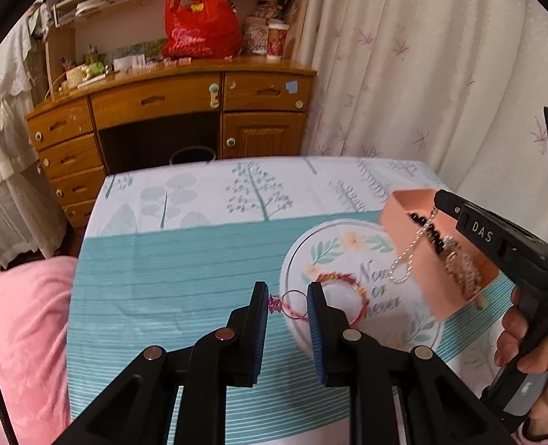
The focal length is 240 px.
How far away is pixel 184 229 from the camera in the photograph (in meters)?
0.263

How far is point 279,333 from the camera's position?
194mm

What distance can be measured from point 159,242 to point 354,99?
673 millimetres

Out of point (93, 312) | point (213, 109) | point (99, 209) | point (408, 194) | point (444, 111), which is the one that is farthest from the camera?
point (213, 109)

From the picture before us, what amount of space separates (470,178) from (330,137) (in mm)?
527

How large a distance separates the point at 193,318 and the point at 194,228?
0.355 ft

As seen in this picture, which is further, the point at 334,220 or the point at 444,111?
the point at 444,111

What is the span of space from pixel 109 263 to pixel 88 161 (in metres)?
0.804

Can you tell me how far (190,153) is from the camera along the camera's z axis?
45.02 inches

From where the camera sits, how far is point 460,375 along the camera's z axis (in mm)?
157

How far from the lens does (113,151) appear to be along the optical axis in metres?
0.809

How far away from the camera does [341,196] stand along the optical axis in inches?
13.24

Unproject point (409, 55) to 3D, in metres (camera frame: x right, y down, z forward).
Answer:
(0.352, -0.451, 0.434)

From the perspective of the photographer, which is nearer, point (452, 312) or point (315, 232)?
point (452, 312)

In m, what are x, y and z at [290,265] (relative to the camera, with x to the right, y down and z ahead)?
(0.017, 0.045, 0.247)

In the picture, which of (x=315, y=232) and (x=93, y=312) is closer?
(x=93, y=312)

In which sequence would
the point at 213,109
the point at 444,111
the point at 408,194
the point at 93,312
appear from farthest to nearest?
1. the point at 213,109
2. the point at 444,111
3. the point at 408,194
4. the point at 93,312

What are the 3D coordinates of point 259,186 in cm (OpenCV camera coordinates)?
(-2.0, -5.0, 32.9)

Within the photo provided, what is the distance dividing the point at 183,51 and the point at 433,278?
3.411 ft

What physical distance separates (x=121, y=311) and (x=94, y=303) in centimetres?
3.7

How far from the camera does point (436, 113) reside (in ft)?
1.401

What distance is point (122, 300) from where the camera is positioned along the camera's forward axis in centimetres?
19.2

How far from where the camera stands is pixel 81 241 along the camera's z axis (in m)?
0.925
